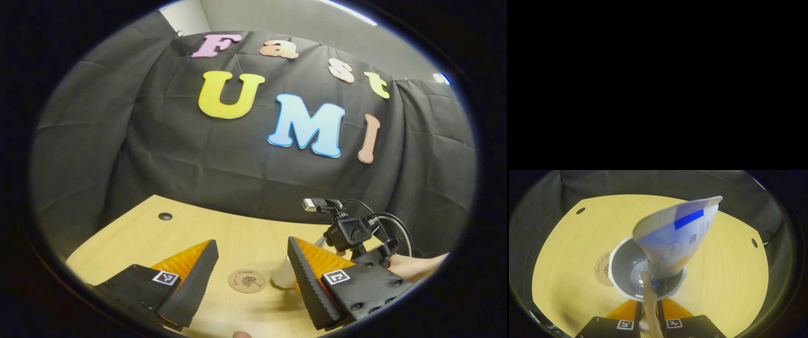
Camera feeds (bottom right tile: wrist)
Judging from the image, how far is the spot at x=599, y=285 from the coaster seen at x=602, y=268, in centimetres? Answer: About 4.6 centimetres
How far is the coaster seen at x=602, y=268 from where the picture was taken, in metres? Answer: About 0.191 metres
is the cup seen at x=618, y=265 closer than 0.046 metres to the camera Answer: No
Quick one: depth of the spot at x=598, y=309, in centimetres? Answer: About 14.6 centimetres
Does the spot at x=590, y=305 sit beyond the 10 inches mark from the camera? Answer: No
